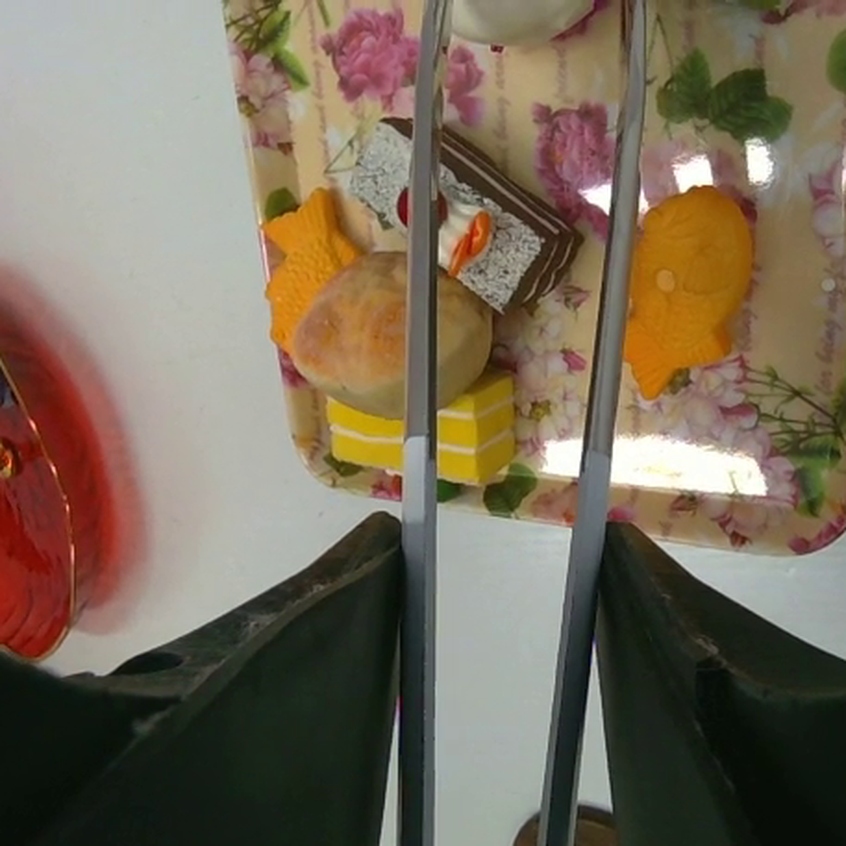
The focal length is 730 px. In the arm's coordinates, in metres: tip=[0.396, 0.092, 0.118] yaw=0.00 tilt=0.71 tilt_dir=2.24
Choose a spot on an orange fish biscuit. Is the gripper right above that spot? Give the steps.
Orange fish biscuit: at (693, 254)
Spot straight below the gripper: (654, 405)
Gap right in the image: about 0.013 m
Gap up in the image: about 0.050 m
Image right, in the arm's axes = (cos(yaw), sin(yaw)) = (cos(0.00), sin(0.00)) = (1.000, 0.000)
Image up, in the arm's axes = (-sin(yaw), cos(yaw)) = (0.000, 1.000)
Move = gap right * image right + gap up * image up = 0.013 * (1.000, 0.000) + 0.050 * (0.000, 1.000) = (0.013, 0.050) m
Goal = tip + move = (0.396, 0.092) + (0.013, 0.050) = (0.409, 0.142) m
Distance to move = sqrt(0.013^2 + 0.050^2) = 0.052 m
Lined up (within 0.02 m)? 0.052 >= 0.02, so no
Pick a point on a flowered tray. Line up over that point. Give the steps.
Flowered tray: at (774, 91)
Spot straight below the gripper: (654, 405)
Gap right in the image: about 0.027 m
Gap up in the image: about 0.092 m
Image right, in the arm's axes = (cos(yaw), sin(yaw)) = (cos(0.00), sin(0.00)) = (1.000, 0.000)
Image up, in the arm's axes = (-sin(yaw), cos(yaw)) = (0.000, 1.000)
Move = gap right * image right + gap up * image up = 0.027 * (1.000, 0.000) + 0.092 * (0.000, 1.000) = (0.027, 0.092) m
Goal = tip + move = (0.396, 0.092) + (0.027, 0.092) = (0.423, 0.184) m
Distance to move = sqrt(0.027^2 + 0.092^2) = 0.096 m
Already lined up (within 0.02 m)? 0.096 >= 0.02, so no
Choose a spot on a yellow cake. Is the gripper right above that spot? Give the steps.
Yellow cake: at (474, 426)
Spot straight below the gripper: (654, 405)
Gap right in the image: about -0.052 m
Gap up in the image: about -0.007 m
Image right, in the arm's axes = (cos(yaw), sin(yaw)) = (cos(0.00), sin(0.00)) = (1.000, 0.000)
Image up, in the arm's axes = (-sin(yaw), cos(yaw)) = (0.000, 1.000)
Move = gap right * image right + gap up * image up = -0.052 * (1.000, 0.000) + (-0.007) * (0.000, 1.000) = (-0.052, -0.007) m
Goal = tip + move = (0.396, 0.092) + (-0.052, -0.007) = (0.344, 0.085) m
Distance to move = sqrt((-0.052)^2 + (-0.007)^2) = 0.052 m
Lined up (within 0.02 m)? 0.052 >= 0.02, so no
